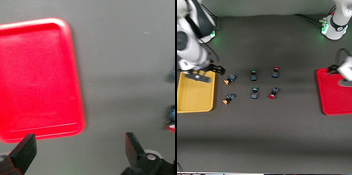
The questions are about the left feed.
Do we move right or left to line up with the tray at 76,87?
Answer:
left
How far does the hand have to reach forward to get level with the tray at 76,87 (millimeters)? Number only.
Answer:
268
